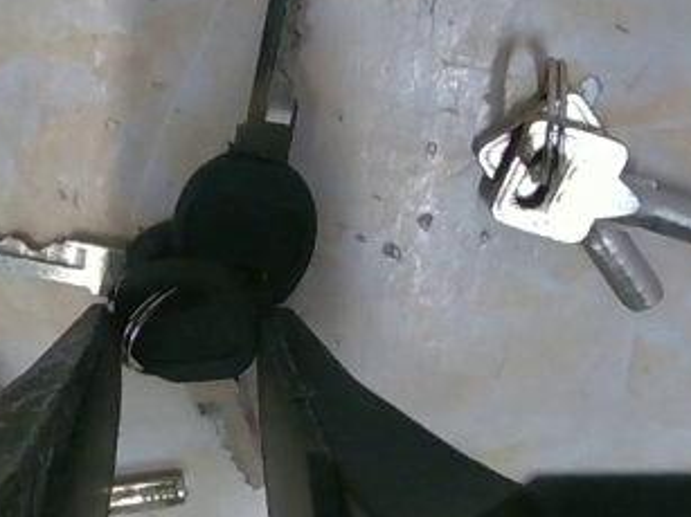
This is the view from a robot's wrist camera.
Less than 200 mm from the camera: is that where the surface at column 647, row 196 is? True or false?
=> True
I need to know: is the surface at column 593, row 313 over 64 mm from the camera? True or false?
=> True
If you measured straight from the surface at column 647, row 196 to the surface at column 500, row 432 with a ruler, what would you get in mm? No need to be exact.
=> roughly 51 mm
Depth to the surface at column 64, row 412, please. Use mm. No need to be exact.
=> It's about 95 mm away.
